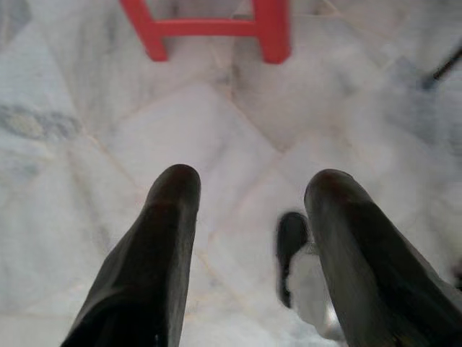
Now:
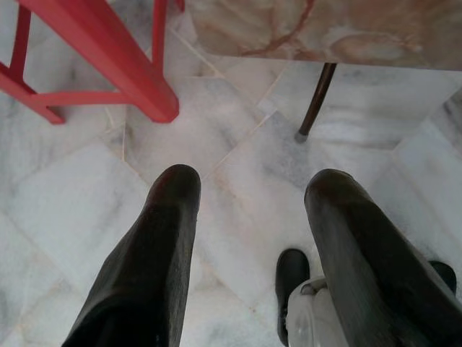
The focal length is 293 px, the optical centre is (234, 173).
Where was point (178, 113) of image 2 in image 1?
[291, 54]
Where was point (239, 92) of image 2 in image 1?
[360, 34]
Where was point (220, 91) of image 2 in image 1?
[339, 32]
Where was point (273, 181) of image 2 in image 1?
[394, 131]
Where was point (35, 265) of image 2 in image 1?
[137, 205]
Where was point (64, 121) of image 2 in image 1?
[166, 59]
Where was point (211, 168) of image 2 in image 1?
[326, 114]
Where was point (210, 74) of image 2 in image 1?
[328, 13]
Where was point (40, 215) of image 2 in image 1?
[140, 154]
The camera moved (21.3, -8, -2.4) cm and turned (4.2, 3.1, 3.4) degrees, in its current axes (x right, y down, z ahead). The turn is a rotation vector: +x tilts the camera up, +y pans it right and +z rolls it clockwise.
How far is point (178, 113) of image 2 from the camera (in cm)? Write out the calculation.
In image 1: (291, 54)
Lens distortion: small
With the camera's turn undone = (291, 54) rotated by (-4.2, -3.1, -3.4) degrees = (267, 77)
Parallax in x = 267 - 178 = 89 px
Pixels from centre = 267 - 234 = 33 px
Depth = (focal length · move right - pixels from centre · move ahead) / parallax = (293 · 21.3 - 33 · (-2.4)) / 89 = (6240.9 - (-79.2)) / 89 = 6320.1 / 89 = 71.0 cm
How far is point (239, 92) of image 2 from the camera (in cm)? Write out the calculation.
In image 1: (360, 34)
Lens distortion: small
With the camera's turn undone = (360, 34) rotated by (-4.2, -3.1, -3.4) degrees = (331, 56)
Parallax in x = 331 - 239 = 92 px
Pixels from centre = 331 - 234 = 97 px
Depth = (focal length · move right - pixels from centre · move ahead) / parallax = (293 · 21.3 - 97 · (-2.4)) / 92 = (6240.9 - (-232.8)) / 92 = 6473.7 / 92 = 70.4 cm
